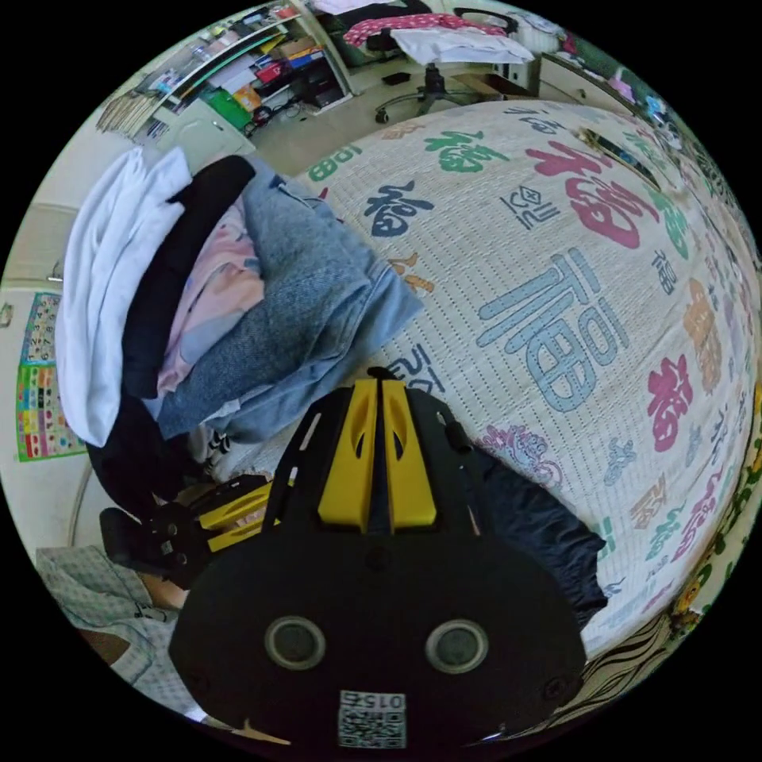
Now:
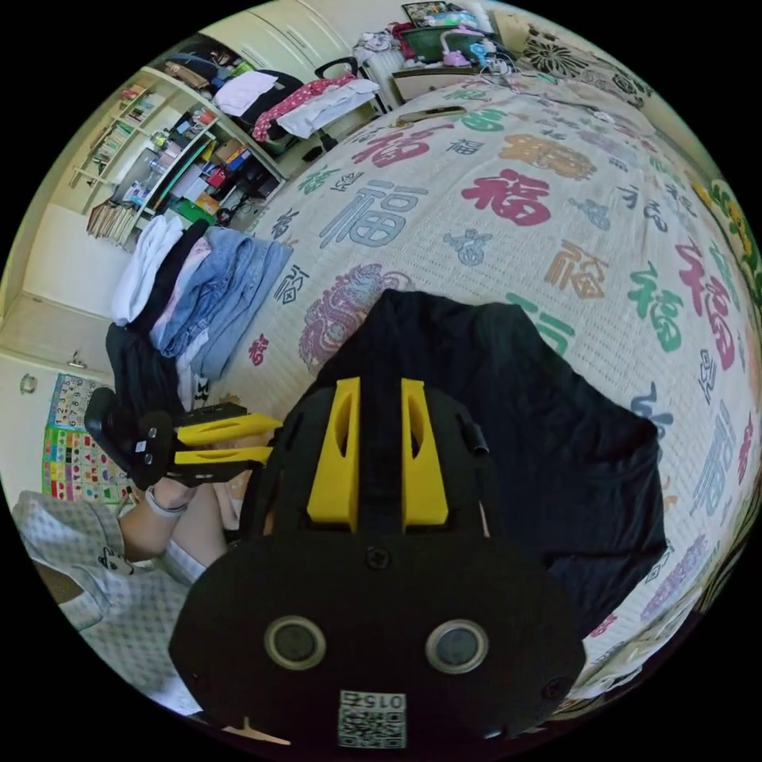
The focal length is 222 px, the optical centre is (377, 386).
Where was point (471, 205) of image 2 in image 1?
[646, 401]
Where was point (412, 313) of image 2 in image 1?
[544, 526]
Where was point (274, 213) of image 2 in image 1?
[371, 167]
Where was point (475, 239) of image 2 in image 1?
[625, 456]
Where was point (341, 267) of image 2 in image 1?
[500, 412]
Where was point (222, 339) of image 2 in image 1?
[262, 411]
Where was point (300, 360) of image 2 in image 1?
hidden
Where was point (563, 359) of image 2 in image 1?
[595, 567]
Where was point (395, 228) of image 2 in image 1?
[582, 388]
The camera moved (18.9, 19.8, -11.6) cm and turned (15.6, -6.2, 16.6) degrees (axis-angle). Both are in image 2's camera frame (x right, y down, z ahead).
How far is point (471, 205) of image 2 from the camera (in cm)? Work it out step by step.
In image 1: (646, 401)
Lens distortion: too large to triangulate
Depth by eye ≈ 22.0 cm
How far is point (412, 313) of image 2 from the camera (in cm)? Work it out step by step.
In image 1: (544, 526)
Lens distortion: too large to triangulate
Depth by eye ≈ 22.1 cm
